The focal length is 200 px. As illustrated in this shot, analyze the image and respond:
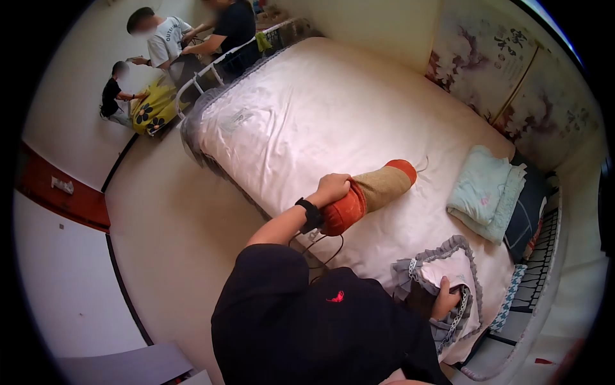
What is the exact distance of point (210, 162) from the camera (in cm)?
126.4

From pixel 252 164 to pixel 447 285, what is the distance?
0.950 m

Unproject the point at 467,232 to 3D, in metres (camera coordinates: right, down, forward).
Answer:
(0.726, 0.121, 0.720)

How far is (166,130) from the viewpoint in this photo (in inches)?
79.48

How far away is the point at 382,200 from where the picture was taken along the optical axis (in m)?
0.597

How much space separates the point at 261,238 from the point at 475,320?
88.2 centimetres

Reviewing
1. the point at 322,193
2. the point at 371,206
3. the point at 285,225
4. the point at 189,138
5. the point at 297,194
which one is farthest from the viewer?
the point at 189,138

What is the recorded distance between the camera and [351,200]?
1.744 ft

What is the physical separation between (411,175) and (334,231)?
444mm

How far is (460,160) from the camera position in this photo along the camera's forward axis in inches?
34.31

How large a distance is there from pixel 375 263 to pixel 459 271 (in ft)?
1.169

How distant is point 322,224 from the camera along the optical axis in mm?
567

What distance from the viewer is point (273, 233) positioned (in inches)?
16.52

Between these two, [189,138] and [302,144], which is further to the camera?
[189,138]

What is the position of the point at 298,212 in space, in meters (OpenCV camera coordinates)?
(-0.037, 0.014, 0.459)

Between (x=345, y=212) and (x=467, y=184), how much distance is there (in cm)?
68.0

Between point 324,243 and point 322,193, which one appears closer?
point 322,193

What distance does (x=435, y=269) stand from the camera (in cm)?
40.1

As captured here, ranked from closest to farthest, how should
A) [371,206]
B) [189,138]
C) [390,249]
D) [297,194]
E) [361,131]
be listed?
[371,206]
[390,249]
[297,194]
[361,131]
[189,138]

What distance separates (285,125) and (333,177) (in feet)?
2.090

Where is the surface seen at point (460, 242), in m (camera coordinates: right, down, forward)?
(0.658, 0.161, 0.699)

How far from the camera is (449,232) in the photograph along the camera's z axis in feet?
2.457

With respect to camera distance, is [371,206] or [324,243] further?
[324,243]
